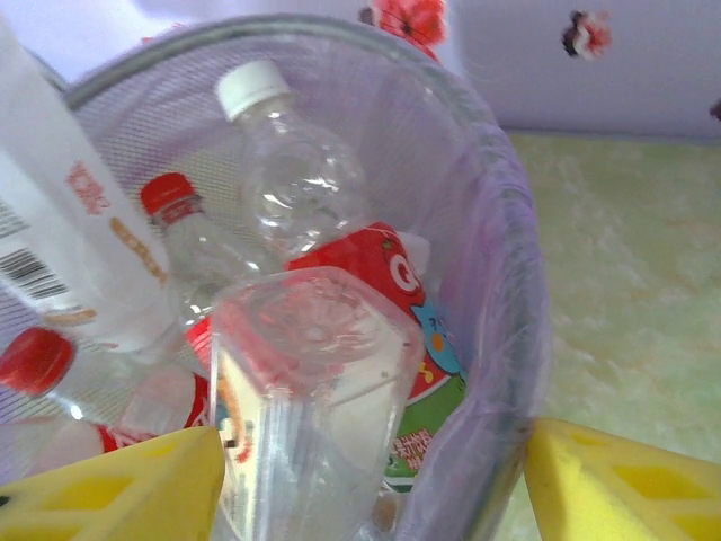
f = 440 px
Measured from the fingertips in the gripper frame, the bin at 374,83 lies 2 mm right, 67 mm up and 118 mm forward.
The side-to-side move that centers the gripper on the bottle at 118,393 is 140 mm left.
The bottle at 118,393 lies ahead of the gripper tips, along the gripper axis, by 125 mm.
